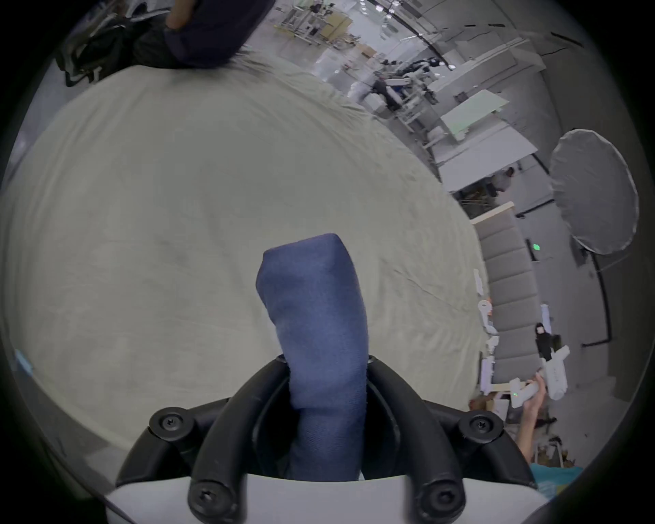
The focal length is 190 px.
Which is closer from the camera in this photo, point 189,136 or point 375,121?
point 189,136

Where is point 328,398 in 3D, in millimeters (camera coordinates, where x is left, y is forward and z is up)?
(0, 65, -54)

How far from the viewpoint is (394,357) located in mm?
301

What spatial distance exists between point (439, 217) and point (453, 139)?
12.464 ft

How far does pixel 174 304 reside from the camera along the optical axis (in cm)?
15.6

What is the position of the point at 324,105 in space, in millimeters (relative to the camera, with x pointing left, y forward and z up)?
(11, 470, 482)

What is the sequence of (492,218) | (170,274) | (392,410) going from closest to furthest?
(392,410), (170,274), (492,218)

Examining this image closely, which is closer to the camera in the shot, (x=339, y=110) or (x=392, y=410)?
(x=392, y=410)

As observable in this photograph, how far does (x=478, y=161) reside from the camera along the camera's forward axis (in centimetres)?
216.0

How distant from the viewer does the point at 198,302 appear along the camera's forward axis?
0.17 meters

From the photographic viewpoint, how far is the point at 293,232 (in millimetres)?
270

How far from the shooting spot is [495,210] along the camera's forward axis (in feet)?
3.47

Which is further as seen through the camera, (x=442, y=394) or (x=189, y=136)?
(x=442, y=394)

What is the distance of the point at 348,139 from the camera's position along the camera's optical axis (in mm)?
459

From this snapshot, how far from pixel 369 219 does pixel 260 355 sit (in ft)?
1.01

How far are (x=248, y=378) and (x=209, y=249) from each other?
149 mm

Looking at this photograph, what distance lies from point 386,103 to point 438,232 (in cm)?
369.3

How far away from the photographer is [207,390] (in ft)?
0.48

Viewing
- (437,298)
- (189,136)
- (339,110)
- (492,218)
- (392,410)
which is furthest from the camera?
(492,218)

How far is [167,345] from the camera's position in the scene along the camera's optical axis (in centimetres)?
13.9

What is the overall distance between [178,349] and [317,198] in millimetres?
292

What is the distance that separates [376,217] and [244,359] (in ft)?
1.15

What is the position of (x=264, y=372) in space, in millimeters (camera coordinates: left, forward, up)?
(28, 76, -50)
